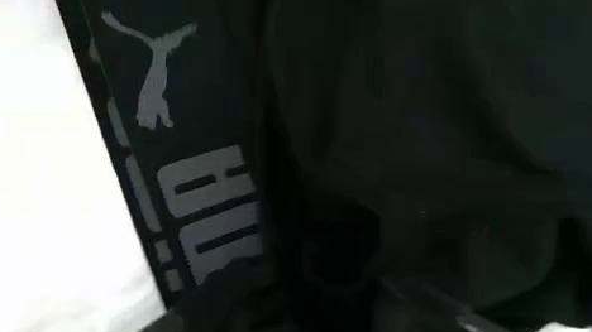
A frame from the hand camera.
Distance from the claw tips to the lettered waistband at [180, 192] is estimated at 4.9 centimetres.
